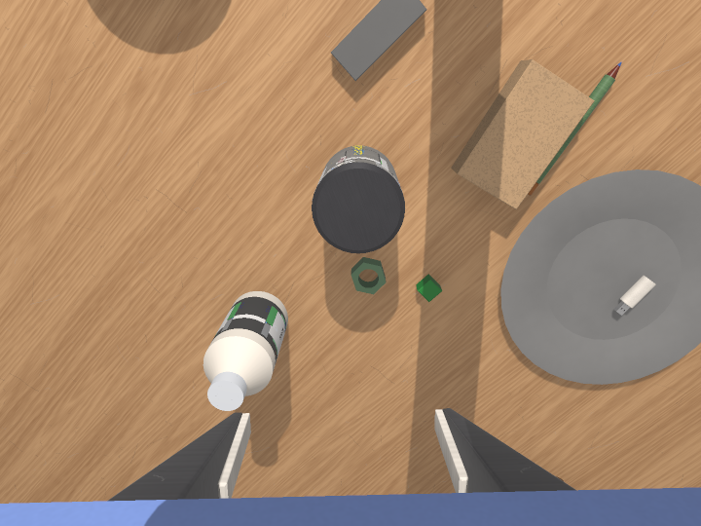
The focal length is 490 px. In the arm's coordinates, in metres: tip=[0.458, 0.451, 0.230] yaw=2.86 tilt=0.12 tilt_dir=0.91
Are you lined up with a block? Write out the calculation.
Block: at (376, 34)
Going straight down, the gripper lands at: (355, 193)
Gap right in the image ≈ 0.017 m
Gap up in the image ≈ 0.118 m
Image right, in the arm's axes = (cos(yaw), sin(yaw)) = (cos(2.86), sin(2.86)) = (-0.961, 0.278)
Image up, in the arm's axes = (-sin(yaw), cos(yaw)) = (-0.278, -0.961)
Move = gap right * image right + gap up * image up = 0.017 * (-0.961, 0.278) + 0.118 * (-0.278, -0.961) = (-0.049, -0.109) m
Goal = tip + move = (0.458, 0.451) + (-0.049, -0.109) = (0.409, 0.342) m
Length of the move = sqrt((-0.049)^2 + (-0.109)^2) = 0.120 m
Lined up (within 0.02 m)? 0.120 >= 0.02, so no
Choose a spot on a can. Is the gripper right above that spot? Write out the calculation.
Can: at (358, 201)
Going straight down, the gripper lands at: (355, 193)
Gap right in the image ≈ 0.002 m
Gap up in the image ≈ -0.007 m
Image right, in the arm's axes = (cos(yaw), sin(yaw)) = (cos(2.86), sin(2.86)) = (-0.961, 0.278)
Image up, in the arm's axes = (-sin(yaw), cos(yaw)) = (-0.278, -0.961)
Move = gap right * image right + gap up * image up = 0.002 * (-0.961, 0.278) + (-0.007) * (-0.278, -0.961) = (0.000, 0.007) m
Goal = tip + move = (0.458, 0.451) + (0.000, 0.007) = (0.458, 0.458) m
Length of the move = sqrt(0.000^2 + 0.007^2) = 0.007 m
Lined up (within 0.02 m)? 0.007 < 0.02, so yes
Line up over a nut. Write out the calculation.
Nut: at (372, 284)
Going straight down, the gripper lands at: (355, 193)
Gap right in the image ≈ 0.015 m
Gap up in the image ≈ -0.118 m
Image right, in the arm's axes = (cos(yaw), sin(yaw)) = (cos(2.86), sin(2.86)) = (-0.961, 0.278)
Image up, in the arm's axes = (-sin(yaw), cos(yaw)) = (-0.278, -0.961)
Move = gap right * image right + gap up * image up = 0.015 * (-0.961, 0.278) + (-0.118) * (-0.278, -0.961) = (0.018, 0.118) m
Goal = tip + move = (0.458, 0.451) + (0.018, 0.118) = (0.476, 0.569) m
Length of the move = sqrt(0.018^2 + 0.118^2) = 0.119 m
Lined up before moving (within 0.02 m)? 0.119 >= 0.02, so no
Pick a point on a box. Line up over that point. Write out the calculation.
Box: at (521, 132)
Going straight down, the gripper lands at: (355, 193)
Gap right in the image ≈ 0.145 m
Gap up in the image ≈ 0.037 m
Image right, in the arm's axes = (cos(yaw), sin(yaw)) = (cos(2.86), sin(2.86)) = (-0.961, 0.278)
Image up, in the arm's axes = (-sin(yaw), cos(yaw)) = (-0.278, -0.961)
Move = gap right * image right + gap up * image up = 0.145 * (-0.961, 0.278) + 0.037 * (-0.278, -0.961) = (-0.150, 0.005) m
Goal = tip + move = (0.458, 0.451) + (-0.150, 0.005) = (0.308, 0.456) m
Length of the move = sqrt((-0.150)^2 + 0.005^2) = 0.150 m
Lined up before moving (within 0.02 m)? 0.150 >= 0.02, so no
